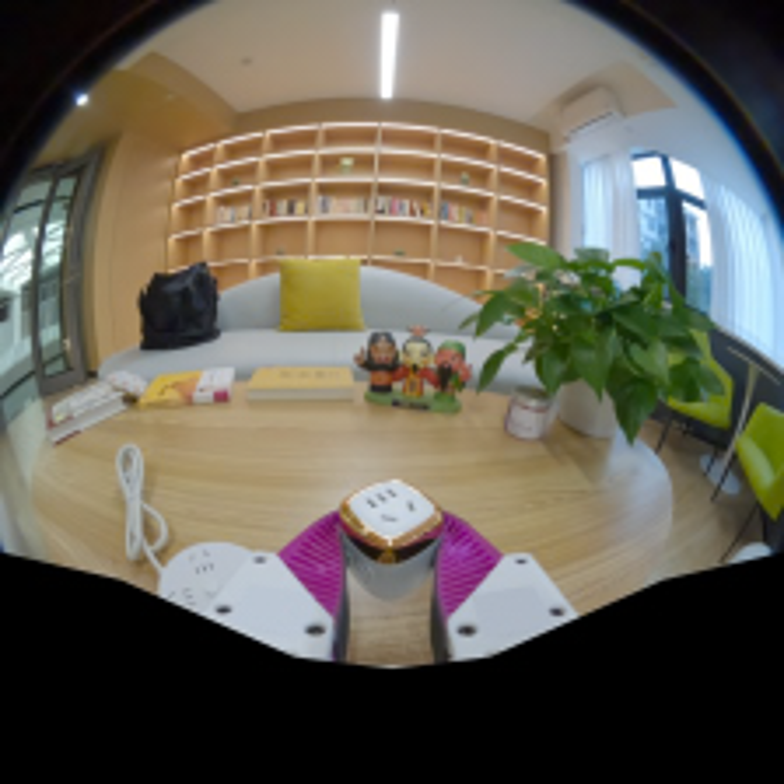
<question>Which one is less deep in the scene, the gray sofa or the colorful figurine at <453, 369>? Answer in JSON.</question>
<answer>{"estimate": "colorful figurine"}</answer>
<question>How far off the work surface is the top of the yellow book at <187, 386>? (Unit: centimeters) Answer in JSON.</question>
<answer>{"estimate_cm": 2.4}</answer>
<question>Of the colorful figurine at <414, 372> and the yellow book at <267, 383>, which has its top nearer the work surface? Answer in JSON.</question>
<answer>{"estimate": "yellow book"}</answer>
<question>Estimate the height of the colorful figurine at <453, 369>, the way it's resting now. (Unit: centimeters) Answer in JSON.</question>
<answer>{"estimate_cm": 11.1}</answer>
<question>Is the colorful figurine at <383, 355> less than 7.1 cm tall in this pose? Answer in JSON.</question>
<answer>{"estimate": false}</answer>
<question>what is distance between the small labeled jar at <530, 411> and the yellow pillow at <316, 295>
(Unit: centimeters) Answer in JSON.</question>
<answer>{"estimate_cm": 114.9}</answer>
